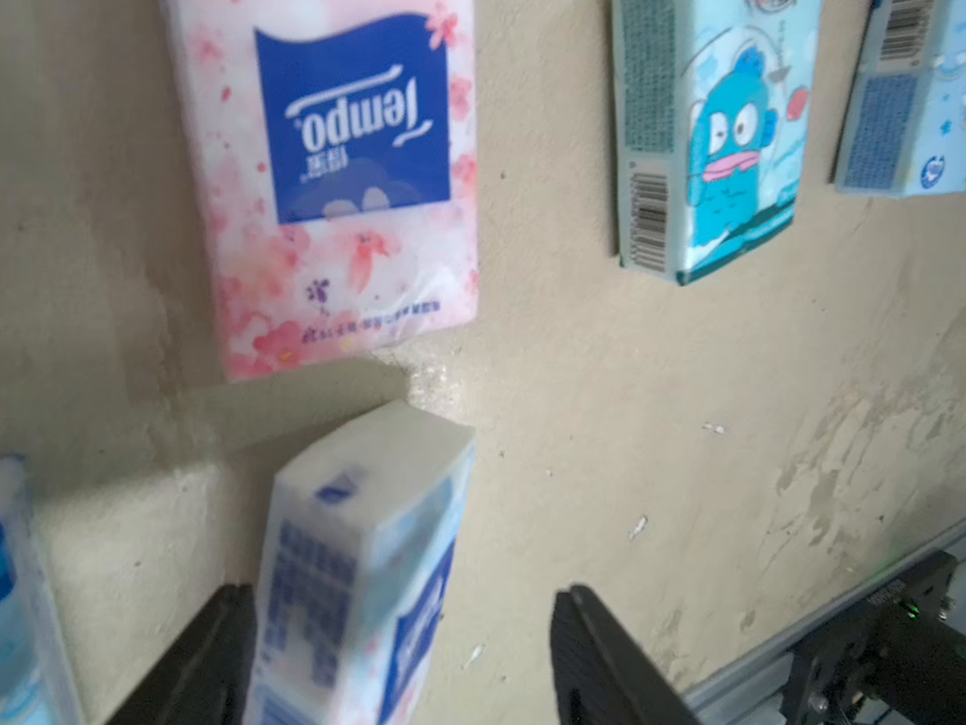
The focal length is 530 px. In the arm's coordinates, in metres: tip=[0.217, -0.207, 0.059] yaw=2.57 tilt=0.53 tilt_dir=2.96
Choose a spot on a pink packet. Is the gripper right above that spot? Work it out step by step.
Pink packet: pixel (357, 588)
Going straight down, the gripper lands at: (396, 591)
Error right in the image ≈ -0.008 m
Error up in the image ≈ 0.005 m
Image right, in the arm's axes = (cos(yaw), sin(yaw)) = (cos(2.57), sin(2.57)) = (-0.841, 0.541)
Image up, in the arm's axes = (-sin(yaw), cos(yaw)) = (-0.541, -0.841)
Move = error right × image right + error up × image up = -0.008 × (-0.841, 0.541) + 0.005 × (-0.541, -0.841) = (0.004, -0.009) m
Goal = tip + move = (0.217, -0.207) + (0.004, -0.009) = (0.221, -0.216) m
Length of the move = √(0.004² + (-0.009)²) = 0.010 m
Lined up (within 0.02 m)? 0.010 < 0.02, so yes
